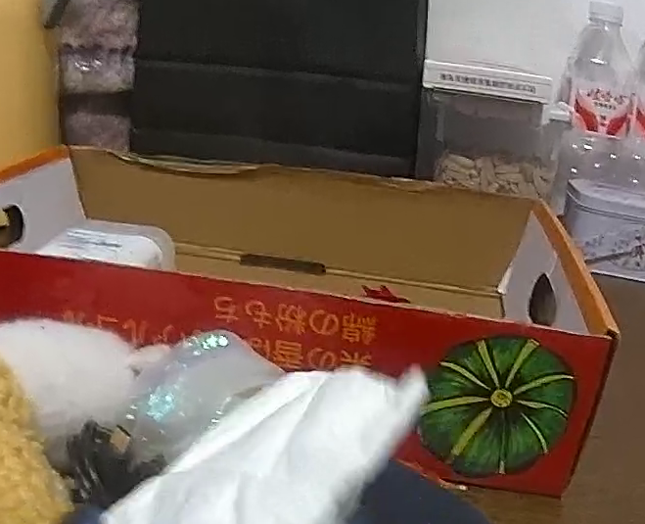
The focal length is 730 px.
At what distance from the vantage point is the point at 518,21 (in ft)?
2.12

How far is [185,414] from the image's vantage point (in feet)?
0.70

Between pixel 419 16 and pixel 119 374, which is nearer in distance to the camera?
pixel 119 374

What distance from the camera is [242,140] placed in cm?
59.9

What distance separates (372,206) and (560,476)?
0.25 m

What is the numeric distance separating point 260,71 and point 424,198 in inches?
7.58

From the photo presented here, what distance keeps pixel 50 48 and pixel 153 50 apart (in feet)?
0.32

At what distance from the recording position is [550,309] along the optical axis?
34.3cm

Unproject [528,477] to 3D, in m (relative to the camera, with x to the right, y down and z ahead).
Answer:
(0.080, 0.080, 0.264)

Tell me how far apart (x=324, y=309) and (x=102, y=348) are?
0.08 meters

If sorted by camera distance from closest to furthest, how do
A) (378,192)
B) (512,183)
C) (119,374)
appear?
1. (119,374)
2. (378,192)
3. (512,183)

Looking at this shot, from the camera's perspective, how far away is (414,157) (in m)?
0.55

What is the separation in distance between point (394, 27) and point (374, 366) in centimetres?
34.1

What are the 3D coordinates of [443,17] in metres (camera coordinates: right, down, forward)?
(0.118, -0.232, 0.661)

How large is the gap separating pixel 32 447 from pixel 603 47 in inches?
23.37

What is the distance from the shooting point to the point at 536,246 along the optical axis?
0.41 metres

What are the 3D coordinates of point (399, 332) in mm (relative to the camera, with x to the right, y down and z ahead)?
(27, 24, 254)

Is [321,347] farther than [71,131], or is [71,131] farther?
[71,131]

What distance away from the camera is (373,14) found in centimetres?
52.7

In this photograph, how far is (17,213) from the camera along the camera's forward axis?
42.1cm

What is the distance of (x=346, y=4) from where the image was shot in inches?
21.01

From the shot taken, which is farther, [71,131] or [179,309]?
[71,131]

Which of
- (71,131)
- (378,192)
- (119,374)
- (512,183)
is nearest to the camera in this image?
(119,374)
